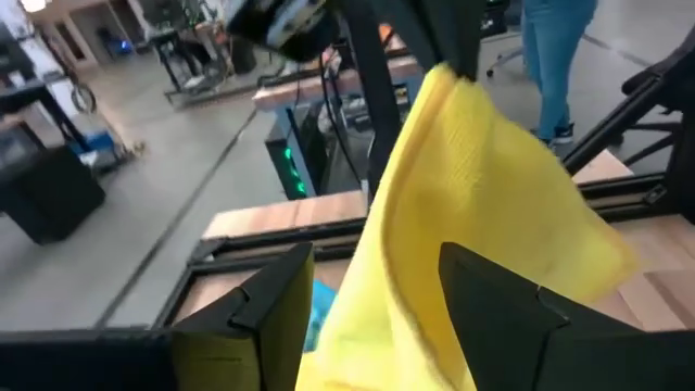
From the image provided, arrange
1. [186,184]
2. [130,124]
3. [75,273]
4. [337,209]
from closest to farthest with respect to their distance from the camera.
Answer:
[337,209] < [75,273] < [186,184] < [130,124]

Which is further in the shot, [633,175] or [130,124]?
[130,124]

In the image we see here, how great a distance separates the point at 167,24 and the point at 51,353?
5.570m

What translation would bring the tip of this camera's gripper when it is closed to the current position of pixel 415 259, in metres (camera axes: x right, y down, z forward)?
(0.013, 0.002, 0.015)

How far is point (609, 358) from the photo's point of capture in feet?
0.152

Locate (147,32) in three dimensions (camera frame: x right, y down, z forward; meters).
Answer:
(-2.686, -2.205, 4.603)

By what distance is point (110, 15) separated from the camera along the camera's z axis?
4819mm

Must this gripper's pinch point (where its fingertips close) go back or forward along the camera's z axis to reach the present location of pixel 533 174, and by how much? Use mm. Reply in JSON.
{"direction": "forward", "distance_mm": 31}

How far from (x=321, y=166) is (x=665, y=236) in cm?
185.9

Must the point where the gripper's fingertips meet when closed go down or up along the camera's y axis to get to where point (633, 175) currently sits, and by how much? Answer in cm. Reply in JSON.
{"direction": "up", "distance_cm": 5.3}

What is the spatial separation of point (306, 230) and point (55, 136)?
159.96 inches

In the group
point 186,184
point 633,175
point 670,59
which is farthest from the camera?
point 186,184

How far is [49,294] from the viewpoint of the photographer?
84.43 inches

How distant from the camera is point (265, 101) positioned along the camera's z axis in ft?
5.181

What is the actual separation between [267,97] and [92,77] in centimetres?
465.6

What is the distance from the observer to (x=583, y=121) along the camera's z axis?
2.092 metres

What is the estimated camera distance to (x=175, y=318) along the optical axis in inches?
21.22

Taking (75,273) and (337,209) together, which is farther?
(75,273)

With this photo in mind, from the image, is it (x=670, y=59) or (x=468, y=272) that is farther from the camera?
(x=670, y=59)

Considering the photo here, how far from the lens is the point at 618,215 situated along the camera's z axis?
0.479 m

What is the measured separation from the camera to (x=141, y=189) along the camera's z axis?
3101 mm

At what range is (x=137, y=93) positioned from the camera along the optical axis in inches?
197.75

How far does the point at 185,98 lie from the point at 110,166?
182.4 cm

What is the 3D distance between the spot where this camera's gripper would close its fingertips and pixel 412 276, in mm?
19

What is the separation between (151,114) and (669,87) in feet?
17.840

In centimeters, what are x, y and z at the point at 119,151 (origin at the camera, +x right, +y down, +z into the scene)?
(-240.0, -49.1, 363.4)

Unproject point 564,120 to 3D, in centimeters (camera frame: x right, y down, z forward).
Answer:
(116.6, -42.8, 189.9)
